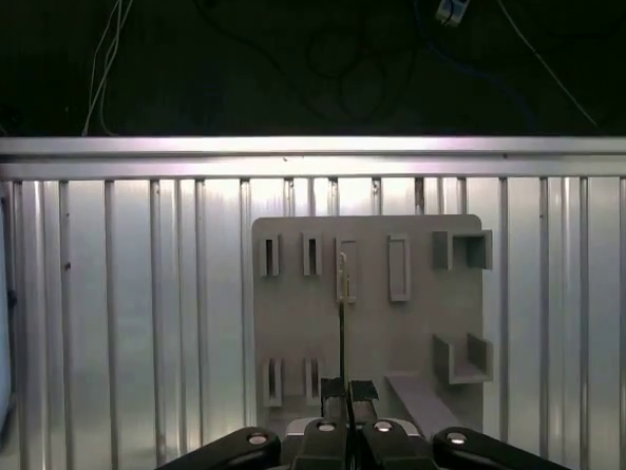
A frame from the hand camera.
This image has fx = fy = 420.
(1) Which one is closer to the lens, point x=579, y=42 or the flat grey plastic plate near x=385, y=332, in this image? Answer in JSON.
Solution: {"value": "flat grey plastic plate near x=385, y=332"}
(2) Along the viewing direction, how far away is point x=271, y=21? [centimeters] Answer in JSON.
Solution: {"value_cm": 119.6}
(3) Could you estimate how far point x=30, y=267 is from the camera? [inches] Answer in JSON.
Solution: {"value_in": 14.5}
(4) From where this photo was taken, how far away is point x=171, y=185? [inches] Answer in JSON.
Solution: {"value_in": 14.8}
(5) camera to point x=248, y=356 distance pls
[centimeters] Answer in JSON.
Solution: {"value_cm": 37.8}
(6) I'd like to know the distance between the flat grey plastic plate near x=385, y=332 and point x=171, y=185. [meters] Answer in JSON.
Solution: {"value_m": 0.233}
